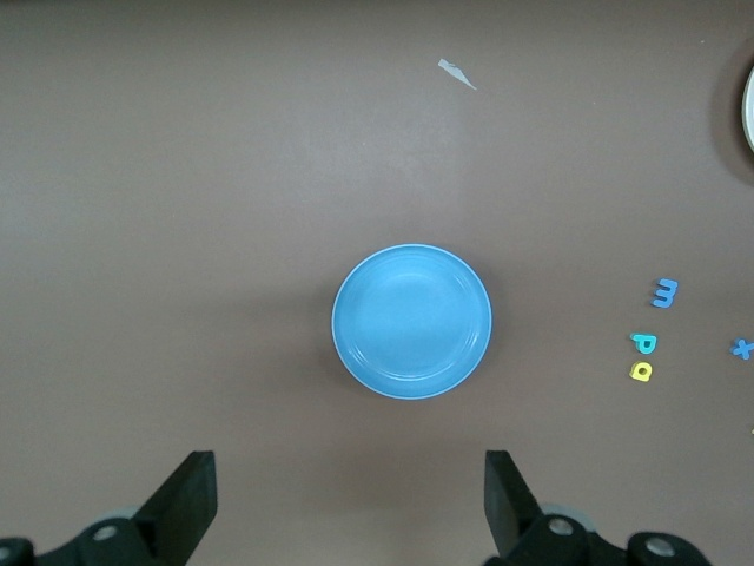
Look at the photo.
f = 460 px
Prompt: Express the location of the small white scrap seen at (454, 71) relative to the camera as a 3D vector in cm, with the axes being x right, y down, z forward.
Response: (8.7, -25.6, 53.7)

